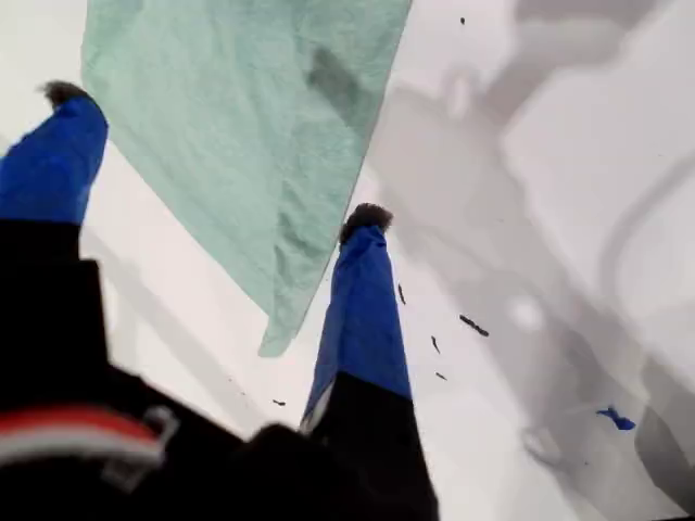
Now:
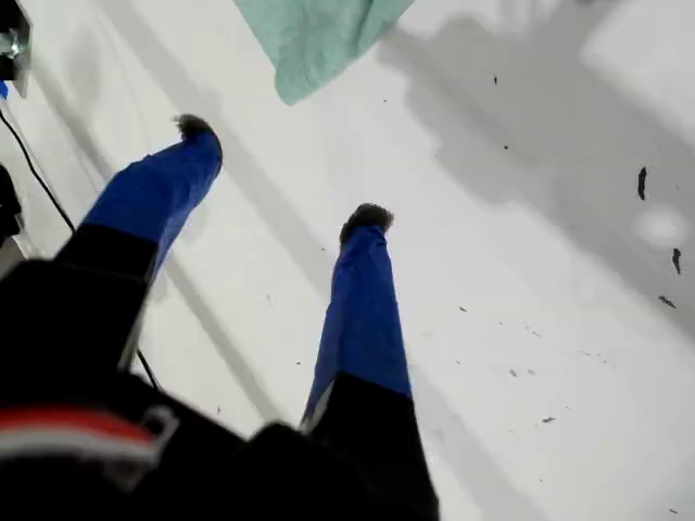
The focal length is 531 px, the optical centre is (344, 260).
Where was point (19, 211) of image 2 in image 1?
out of view
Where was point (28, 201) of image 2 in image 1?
out of view
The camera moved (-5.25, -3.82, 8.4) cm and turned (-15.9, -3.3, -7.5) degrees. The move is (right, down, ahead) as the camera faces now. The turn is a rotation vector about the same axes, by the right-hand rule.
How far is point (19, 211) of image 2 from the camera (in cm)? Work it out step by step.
Same point in image 1: out of view, so can't triangulate
Depth by eye ≈ 69.2 cm
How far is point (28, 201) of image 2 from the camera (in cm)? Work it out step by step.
Same point in image 1: out of view, so can't triangulate
Depth by eye ≈ 64.8 cm
